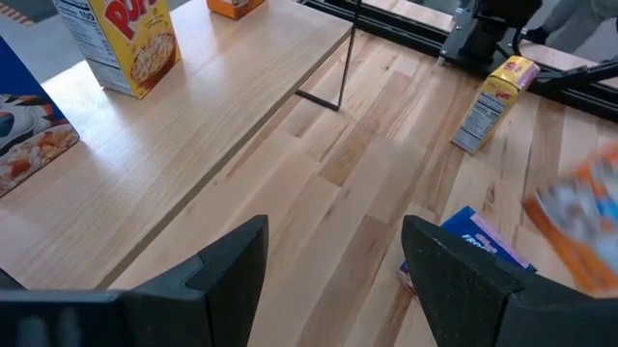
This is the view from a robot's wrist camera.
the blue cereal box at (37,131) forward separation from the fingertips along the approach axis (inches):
4.8
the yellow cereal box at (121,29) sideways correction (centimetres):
left by 15.9
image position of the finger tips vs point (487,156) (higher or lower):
lower
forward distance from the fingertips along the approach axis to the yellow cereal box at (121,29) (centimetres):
16.9
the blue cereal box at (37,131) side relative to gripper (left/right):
left
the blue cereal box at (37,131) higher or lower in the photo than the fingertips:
higher
